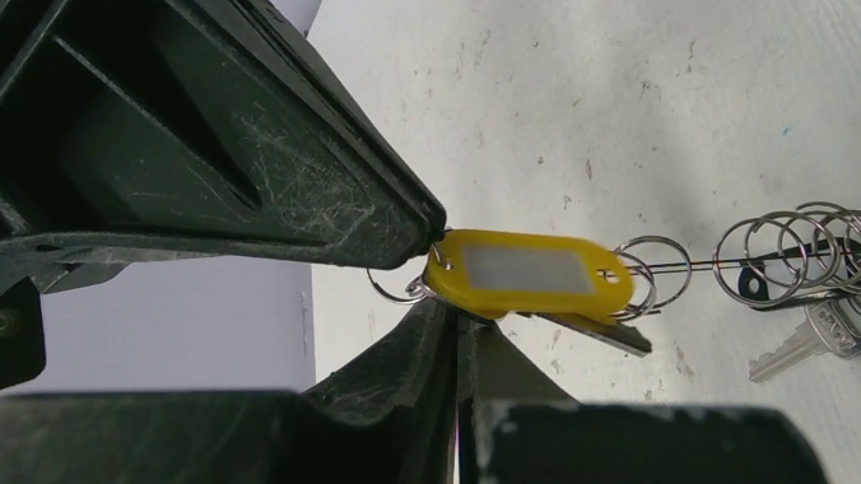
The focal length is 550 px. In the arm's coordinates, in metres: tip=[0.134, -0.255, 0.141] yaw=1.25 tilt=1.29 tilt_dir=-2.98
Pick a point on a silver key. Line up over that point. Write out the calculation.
Silver key: at (825, 335)
Going straight down, the gripper lands at: (747, 302)
Error right in the image ~ 0.028 m
Error up in the image ~ -0.012 m
Image right, in the arm's axes = (cos(yaw), sin(yaw)) = (cos(1.25), sin(1.25)) = (0.315, 0.949)
Image up, in the arm's axes = (-sin(yaw), cos(yaw)) = (-0.949, 0.315)
Move = error right * image right + error up * image up = 0.028 * (0.315, 0.949) + (-0.012) * (-0.949, 0.315) = (0.020, 0.023) m
Goal = tip + move = (0.134, -0.255) + (0.020, 0.023) = (0.154, -0.232) m
Length of the move = sqrt(0.020**2 + 0.023**2) = 0.030 m
Lined up to begin with (within 0.02 m)? 0.030 >= 0.02, so no
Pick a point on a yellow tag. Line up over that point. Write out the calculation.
Yellow tag: at (496, 271)
Going straight down, the gripper lands at: (747, 302)
Error right in the image ~ 0.034 m, after correcting for the viewing angle (in raw pixels, the point is left of the landing spot)
Error up in the image ~ 0.005 m
Image right, in the arm's axes = (cos(yaw), sin(yaw)) = (cos(1.25), sin(1.25)) = (0.315, 0.949)
Image up, in the arm's axes = (-sin(yaw), cos(yaw)) = (-0.949, 0.315)
Move = error right * image right + error up * image up = 0.034 * (0.315, 0.949) + 0.005 * (-0.949, 0.315) = (0.006, 0.034) m
Goal = tip + move = (0.134, -0.255) + (0.006, 0.034) = (0.140, -0.221) m
Length of the move = sqrt(0.006**2 + 0.034**2) = 0.035 m
Lined up to begin with (within 0.02 m)? 0.035 >= 0.02, so no
